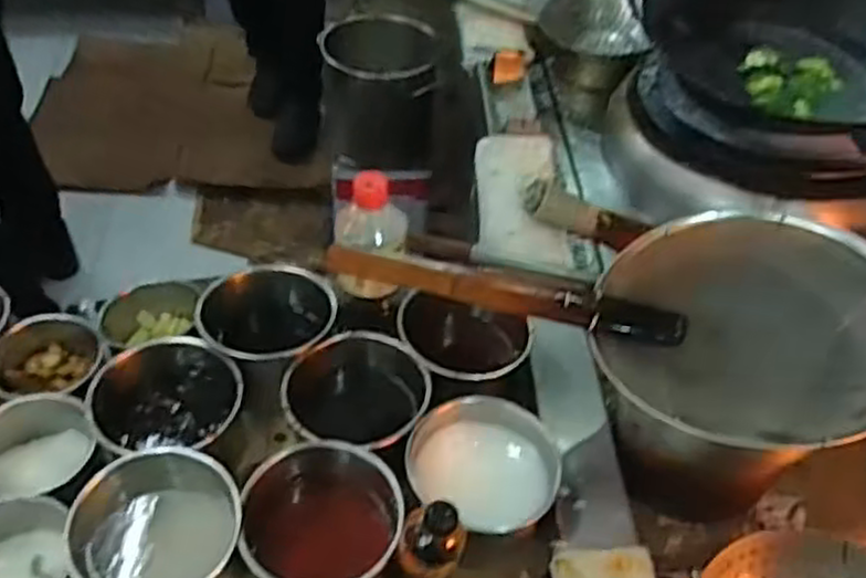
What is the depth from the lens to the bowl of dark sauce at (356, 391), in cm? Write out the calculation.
Opposite edges: (280, 391), (432, 391)
True span across the line of sight ≈ 16.6 cm
Span in pixels = 432 − 280 = 152 px
Focal length ≈ 800 px
Distance from the camera = focal length × true span ÷ span in pixels = 800 × 16.6 ÷ 152 = 87.4 cm
